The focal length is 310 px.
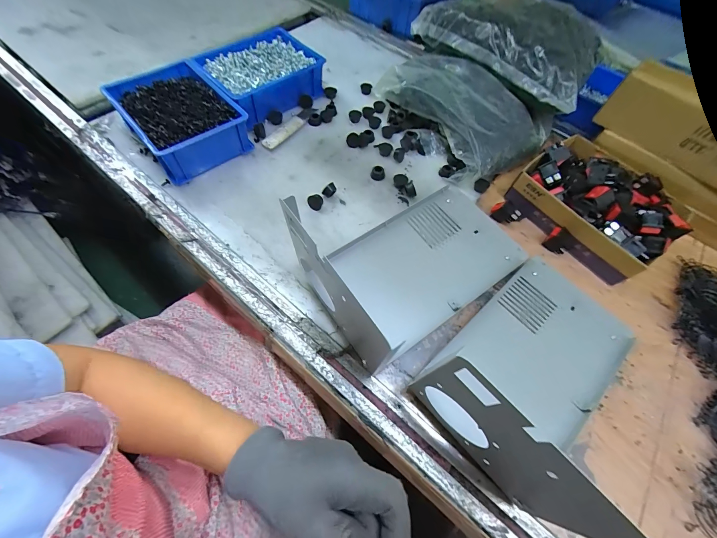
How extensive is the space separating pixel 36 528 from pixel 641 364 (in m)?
0.575

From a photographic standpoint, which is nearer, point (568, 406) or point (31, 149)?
point (568, 406)

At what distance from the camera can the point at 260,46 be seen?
549 millimetres

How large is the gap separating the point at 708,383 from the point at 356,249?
0.473 m

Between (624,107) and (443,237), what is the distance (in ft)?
1.153

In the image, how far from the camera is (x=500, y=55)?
515 mm

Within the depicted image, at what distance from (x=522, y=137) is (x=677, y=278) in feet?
1.019

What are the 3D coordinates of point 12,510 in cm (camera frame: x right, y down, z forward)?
(-17.2, 12.0, 15.2)

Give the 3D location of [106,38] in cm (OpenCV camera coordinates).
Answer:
(-48.4, -44.2, 58.6)

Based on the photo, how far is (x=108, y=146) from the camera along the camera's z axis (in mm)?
484

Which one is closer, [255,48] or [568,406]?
[568,406]

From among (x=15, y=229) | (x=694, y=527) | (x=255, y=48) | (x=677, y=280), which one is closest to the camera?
(x=694, y=527)

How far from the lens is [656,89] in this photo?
1.429ft

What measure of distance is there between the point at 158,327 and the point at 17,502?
1.195 feet

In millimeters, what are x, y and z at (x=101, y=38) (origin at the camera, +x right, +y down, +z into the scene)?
(-494, -442, 587)

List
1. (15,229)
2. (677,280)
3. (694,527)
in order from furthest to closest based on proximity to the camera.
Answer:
1. (15,229)
2. (677,280)
3. (694,527)

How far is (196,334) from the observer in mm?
477

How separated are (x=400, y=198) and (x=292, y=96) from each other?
290 mm

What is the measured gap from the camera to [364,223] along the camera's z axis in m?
0.471

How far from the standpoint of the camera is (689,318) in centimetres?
40.0

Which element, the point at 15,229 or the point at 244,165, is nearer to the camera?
the point at 244,165

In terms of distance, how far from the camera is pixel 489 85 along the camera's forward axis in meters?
0.520

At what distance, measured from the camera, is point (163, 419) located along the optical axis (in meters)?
0.264
